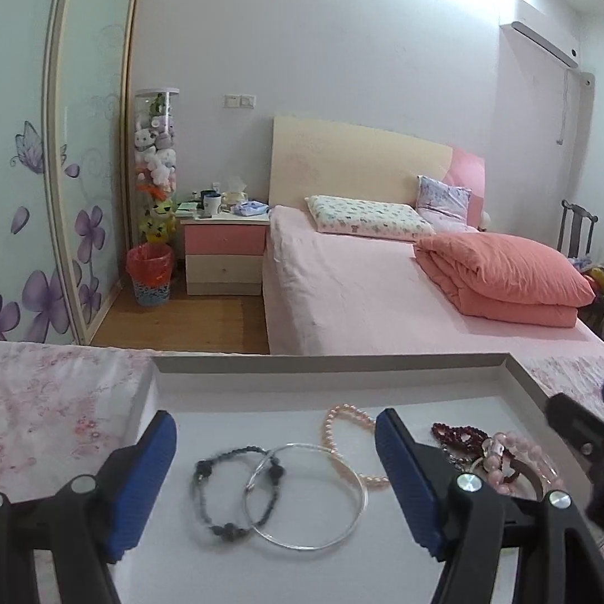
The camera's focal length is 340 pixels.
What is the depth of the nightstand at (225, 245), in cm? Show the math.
Actual size ≈ 44.7 cm
Edges: (225, 212), (225, 294)
Size in pixels = 294 − 212 = 82 px
Distance = focal length × actual size / size in pixels = 340 × 44.7 / 82 = 185.3 cm
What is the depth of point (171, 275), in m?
1.90
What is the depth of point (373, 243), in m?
1.53
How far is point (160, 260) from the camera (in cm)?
164.5
